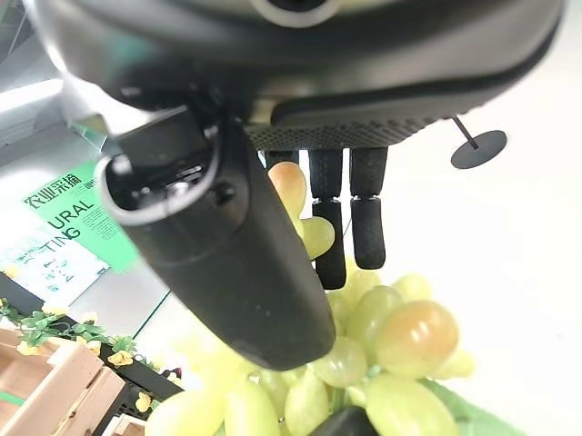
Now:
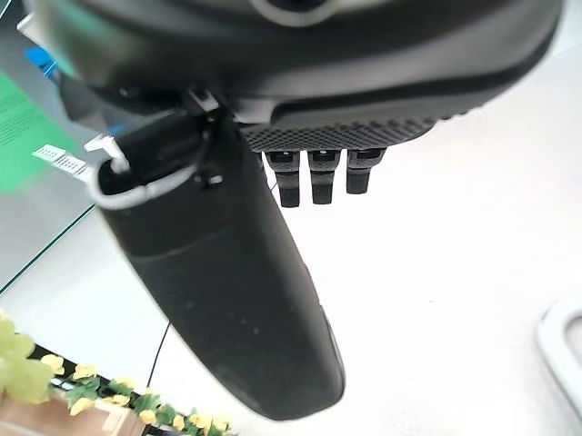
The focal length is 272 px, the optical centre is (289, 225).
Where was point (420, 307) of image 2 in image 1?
[555, 343]
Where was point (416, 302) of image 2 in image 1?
[549, 338]
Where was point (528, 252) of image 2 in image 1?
out of view
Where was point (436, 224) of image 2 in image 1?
[548, 249]
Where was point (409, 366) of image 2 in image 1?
[558, 412]
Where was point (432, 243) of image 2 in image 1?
[550, 270]
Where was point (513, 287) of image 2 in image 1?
out of view
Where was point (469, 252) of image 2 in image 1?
out of view
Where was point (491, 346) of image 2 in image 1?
out of view
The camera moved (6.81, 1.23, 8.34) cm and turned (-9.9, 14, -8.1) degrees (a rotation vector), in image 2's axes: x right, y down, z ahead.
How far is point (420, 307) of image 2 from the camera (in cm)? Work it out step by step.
Same point in image 1: (555, 343)
Lens distortion: small
Without the rotation = (555, 343) rotated by (9.9, -14, 8.1) degrees = (427, 300)
Disparity in x = 427 - 420 = 7 px, too small to triangulate
Depth ≈ 72.7 cm
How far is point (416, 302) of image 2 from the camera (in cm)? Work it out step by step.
Same point in image 1: (549, 338)
Lens distortion: small
Without the rotation = (549, 338) rotated by (9.9, -14, 8.1) degrees = (424, 296)
Disparity in x = 424 - 416 = 8 px, too small to triangulate
Depth ≈ 74.0 cm
